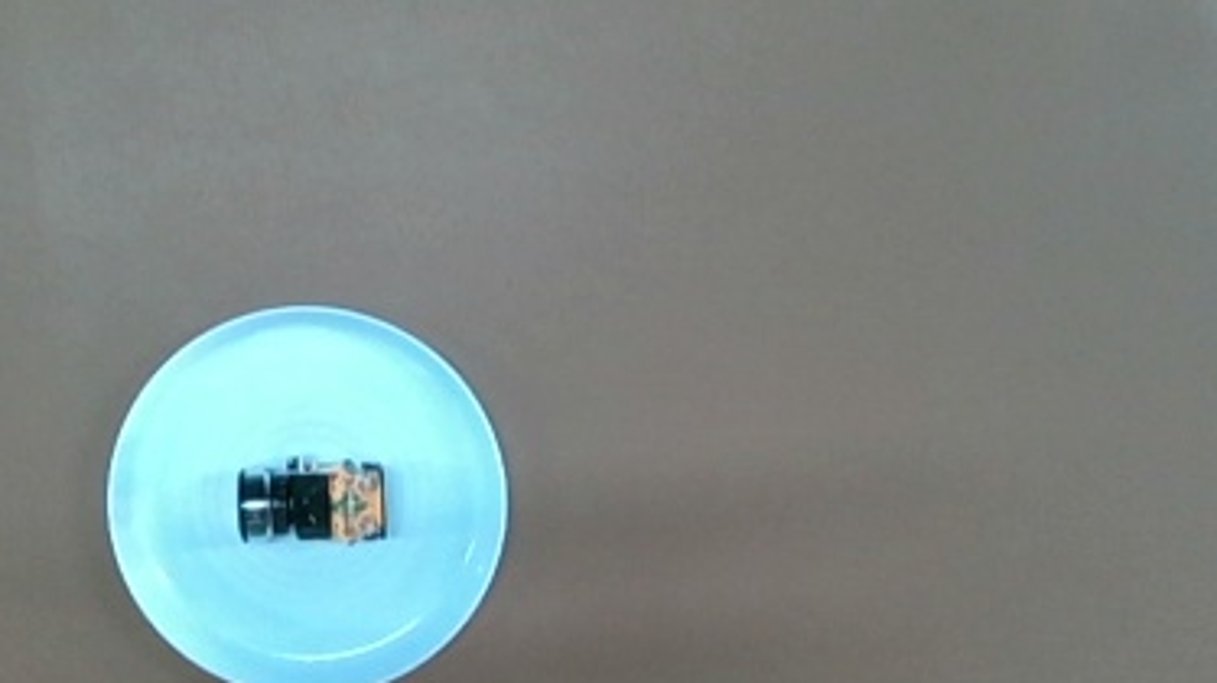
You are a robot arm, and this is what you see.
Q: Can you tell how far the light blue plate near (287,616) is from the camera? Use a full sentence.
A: Seen from the camera, the light blue plate near (287,616) lies at a depth of 24 inches.
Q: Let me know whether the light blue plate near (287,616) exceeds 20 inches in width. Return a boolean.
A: False
